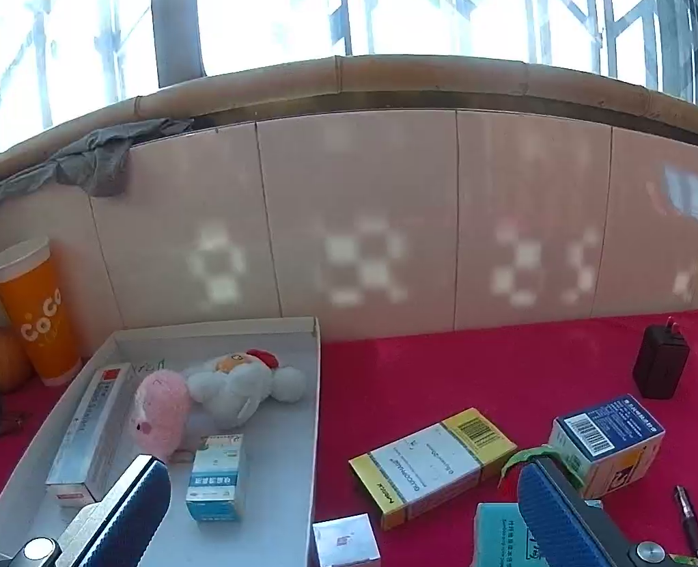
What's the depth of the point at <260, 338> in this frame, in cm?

45.3 centimetres from the camera.

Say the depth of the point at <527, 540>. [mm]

I'd estimate 174 millimetres.

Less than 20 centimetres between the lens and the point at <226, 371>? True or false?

false

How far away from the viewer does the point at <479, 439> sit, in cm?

Around 29.1 centimetres.

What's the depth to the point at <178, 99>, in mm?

Roughly 397 millimetres from the viewpoint.

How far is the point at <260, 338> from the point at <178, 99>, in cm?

Estimated: 28.1 centimetres.

